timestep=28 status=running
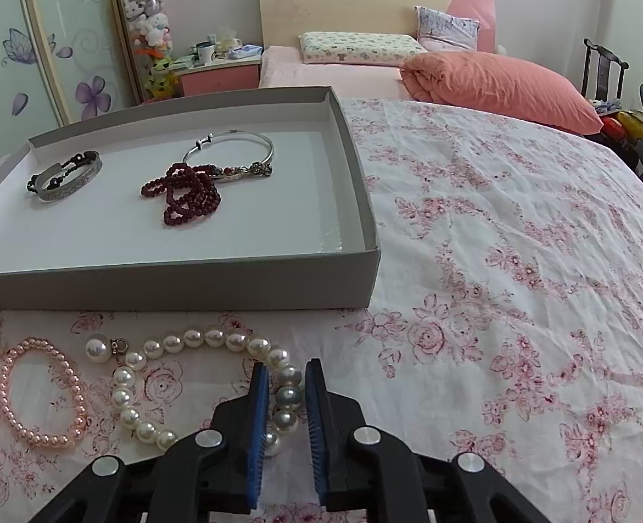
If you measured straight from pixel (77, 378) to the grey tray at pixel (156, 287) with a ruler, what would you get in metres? about 0.058 m
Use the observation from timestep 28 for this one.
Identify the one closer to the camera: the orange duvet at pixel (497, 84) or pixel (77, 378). pixel (77, 378)
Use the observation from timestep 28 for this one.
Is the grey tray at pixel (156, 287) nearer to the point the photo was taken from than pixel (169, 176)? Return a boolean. true
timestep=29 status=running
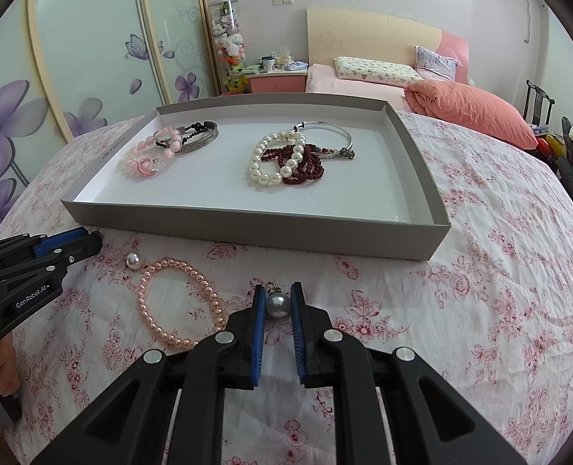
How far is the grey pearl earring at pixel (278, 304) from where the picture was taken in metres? about 0.115 m
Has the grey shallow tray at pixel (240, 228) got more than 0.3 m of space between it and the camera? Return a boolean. false
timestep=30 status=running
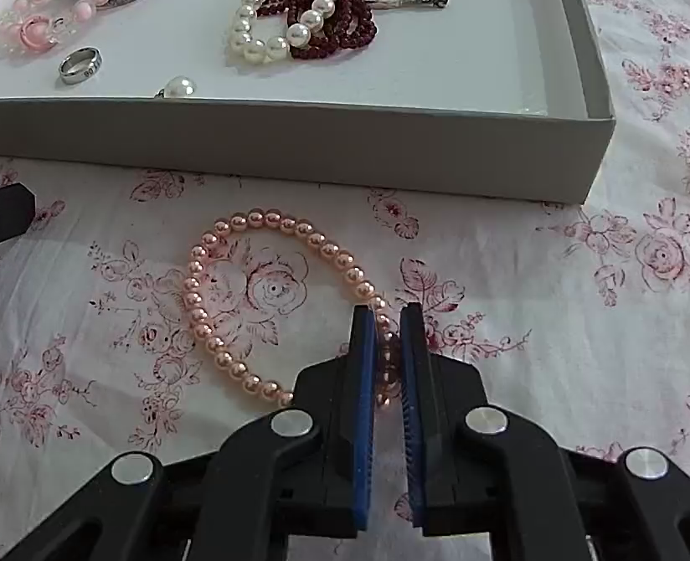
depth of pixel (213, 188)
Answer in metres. about 0.163 m
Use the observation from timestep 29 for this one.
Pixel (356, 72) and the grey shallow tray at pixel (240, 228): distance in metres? about 1.695 m
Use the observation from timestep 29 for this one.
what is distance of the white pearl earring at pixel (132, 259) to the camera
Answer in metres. about 0.138 m
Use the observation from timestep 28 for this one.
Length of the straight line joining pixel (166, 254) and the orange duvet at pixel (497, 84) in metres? about 1.123 m
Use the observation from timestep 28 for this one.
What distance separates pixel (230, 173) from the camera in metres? about 0.213 m
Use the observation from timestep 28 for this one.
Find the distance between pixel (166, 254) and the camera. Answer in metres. about 0.170 m
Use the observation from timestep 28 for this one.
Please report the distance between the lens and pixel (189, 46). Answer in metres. about 1.699 m
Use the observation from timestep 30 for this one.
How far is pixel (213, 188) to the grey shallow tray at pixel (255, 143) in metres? about 0.026 m
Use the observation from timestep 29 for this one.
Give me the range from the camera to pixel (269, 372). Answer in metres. about 0.103 m
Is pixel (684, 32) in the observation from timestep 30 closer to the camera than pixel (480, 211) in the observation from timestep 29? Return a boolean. false
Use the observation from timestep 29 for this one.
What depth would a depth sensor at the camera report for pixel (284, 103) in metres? about 0.264 m
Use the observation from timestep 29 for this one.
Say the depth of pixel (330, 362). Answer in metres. about 0.066 m
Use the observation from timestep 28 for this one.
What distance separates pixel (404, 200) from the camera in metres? about 0.208 m
